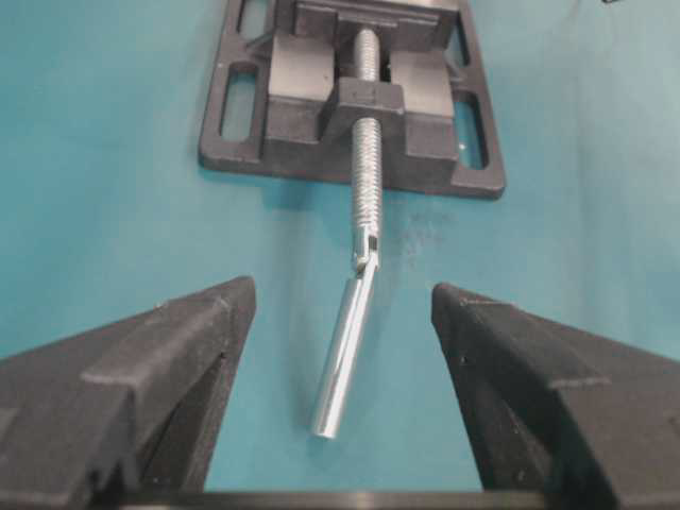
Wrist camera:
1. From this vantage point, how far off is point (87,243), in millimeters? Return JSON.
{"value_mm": 317}
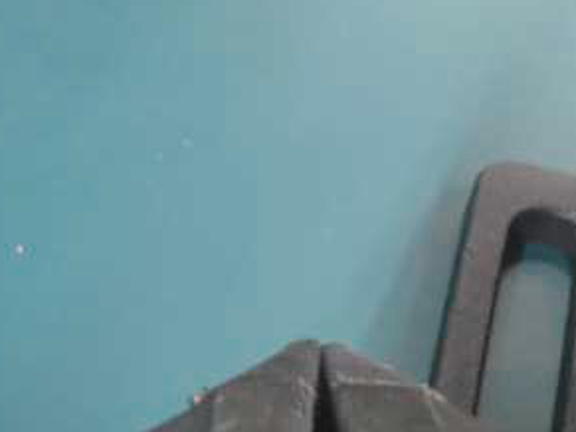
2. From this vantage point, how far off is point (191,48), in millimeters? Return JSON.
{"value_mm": 319}
